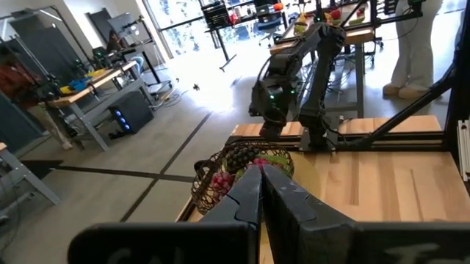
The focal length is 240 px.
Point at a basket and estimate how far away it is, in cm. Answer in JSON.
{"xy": [269, 149], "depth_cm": 84.4}
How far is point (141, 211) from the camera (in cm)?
211.2
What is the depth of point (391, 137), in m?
0.766
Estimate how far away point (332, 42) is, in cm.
73.6
